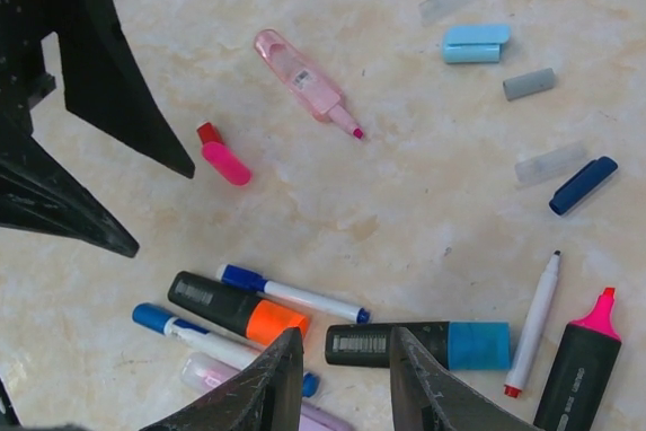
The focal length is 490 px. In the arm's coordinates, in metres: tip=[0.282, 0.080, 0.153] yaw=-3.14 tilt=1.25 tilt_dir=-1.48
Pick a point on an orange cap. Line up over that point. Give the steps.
Orange cap: pixel (274, 317)
Where the gripper would land: (417, 395)
Gap right in the picture ≈ -0.085 m
Gap up in the picture ≈ 0.048 m
Picture right, in the arm's axes = (cos(yaw), sin(yaw)) = (cos(-3.14), sin(-3.14)) = (-1.000, -0.002)
Picture up, in the arm's axes = (-sin(yaw), cos(yaw)) = (0.002, -1.000)
Move = gap right · picture right + gap up · picture up = -0.085 · (-1.000, -0.002) + 0.048 · (0.002, -1.000) = (0.085, -0.048) m
New position = tip + move = (0.282, 0.080) + (0.085, -0.048) = (0.367, 0.032) m
Length of the move = √(0.085² + (-0.048)²) = 0.098 m
Lined up to begin with (within 0.02 m)? 0.098 ≥ 0.02, so no
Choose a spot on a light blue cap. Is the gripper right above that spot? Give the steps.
Light blue cap: pixel (474, 43)
Where the gripper would land: (417, 395)
Gap right in the picture ≈ 0.050 m
Gap up in the picture ≈ 0.224 m
Picture right, in the arm's axes = (cos(yaw), sin(yaw)) = (cos(-3.14), sin(-3.14)) = (-1.000, -0.002)
Picture up, in the arm's axes = (-sin(yaw), cos(yaw)) = (0.002, -1.000)
Move = gap right · picture right + gap up · picture up = 0.050 · (-1.000, -0.002) + 0.224 · (0.002, -1.000) = (-0.050, -0.224) m
New position = tip + move = (0.282, 0.080) + (-0.050, -0.224) = (0.232, -0.144) m
Length of the move = √((-0.050)² + (-0.224)²) = 0.230 m
Lined up (within 0.02 m)? 0.230 ≥ 0.02, so no
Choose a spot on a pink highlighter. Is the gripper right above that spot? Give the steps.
Pink highlighter: pixel (311, 86)
Where the gripper would land: (417, 395)
Gap right in the picture ≈ -0.066 m
Gap up in the picture ≈ 0.219 m
Picture right, in the arm's axes = (cos(yaw), sin(yaw)) = (cos(-3.14), sin(-3.14)) = (-1.000, -0.002)
Picture up, in the arm's axes = (-sin(yaw), cos(yaw)) = (0.002, -1.000)
Move = gap right · picture right + gap up · picture up = -0.066 · (-1.000, -0.002) + 0.219 · (0.002, -1.000) = (0.066, -0.219) m
New position = tip + move = (0.282, 0.080) + (0.066, -0.219) = (0.348, -0.139) m
Length of the move = √(0.066² + (-0.219)²) = 0.229 m
Lined up (within 0.02 m)? 0.229 ≥ 0.02, so no
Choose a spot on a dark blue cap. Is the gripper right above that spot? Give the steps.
Dark blue cap: pixel (593, 174)
Where the gripper would land: (417, 395)
Gap right in the picture ≈ 0.109 m
Gap up in the picture ≈ 0.119 m
Picture right, in the arm's axes = (cos(yaw), sin(yaw)) = (cos(-3.14), sin(-3.14)) = (-1.000, -0.002)
Picture up, in the arm's axes = (-sin(yaw), cos(yaw)) = (0.002, -1.000)
Move = gap right · picture right + gap up · picture up = 0.109 · (-1.000, -0.002) + 0.119 · (0.002, -1.000) = (-0.109, -0.119) m
New position = tip + move = (0.282, 0.080) + (-0.109, -0.119) = (0.173, -0.039) m
Length of the move = √((-0.109)² + (-0.119)²) = 0.161 m
Lined up (within 0.02 m)? 0.161 ≥ 0.02, so no
